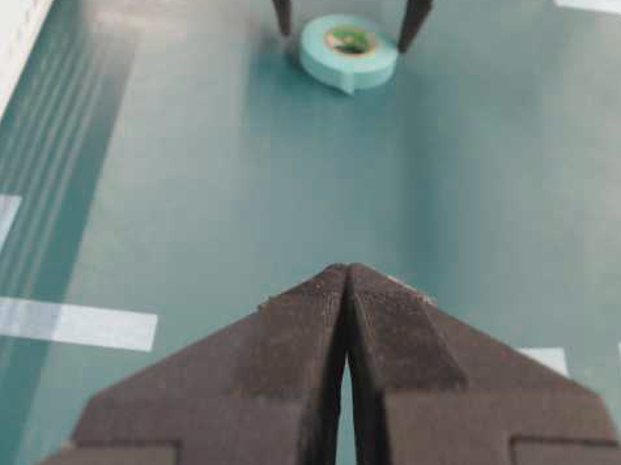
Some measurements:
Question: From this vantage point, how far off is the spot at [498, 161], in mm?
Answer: It's about 424 millimetres away.

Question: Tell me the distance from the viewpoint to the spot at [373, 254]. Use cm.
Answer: 37.0 centimetres.

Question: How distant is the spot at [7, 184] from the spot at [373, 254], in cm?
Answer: Somewhere around 16.5 centimetres.

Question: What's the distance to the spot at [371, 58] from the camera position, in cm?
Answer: It's about 45.4 centimetres away.

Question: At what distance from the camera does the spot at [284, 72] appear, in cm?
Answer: Close to 45.2 centimetres.

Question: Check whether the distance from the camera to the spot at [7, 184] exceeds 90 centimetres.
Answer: No.

